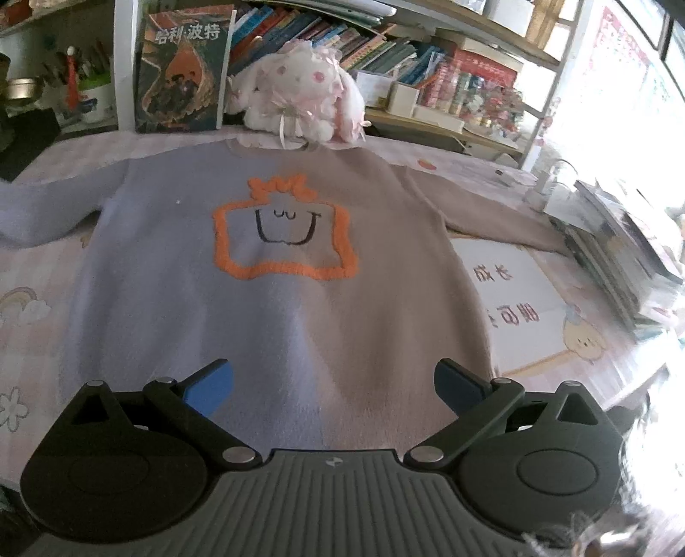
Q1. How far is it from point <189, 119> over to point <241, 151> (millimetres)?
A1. 138 millimetres

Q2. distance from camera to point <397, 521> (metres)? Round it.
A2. 0.04 metres

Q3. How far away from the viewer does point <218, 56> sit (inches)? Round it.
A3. 15 inches

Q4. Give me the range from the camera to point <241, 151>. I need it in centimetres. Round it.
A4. 42 centimetres

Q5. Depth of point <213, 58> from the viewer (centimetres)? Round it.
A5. 39 centimetres

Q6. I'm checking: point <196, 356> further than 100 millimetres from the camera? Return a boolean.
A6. true

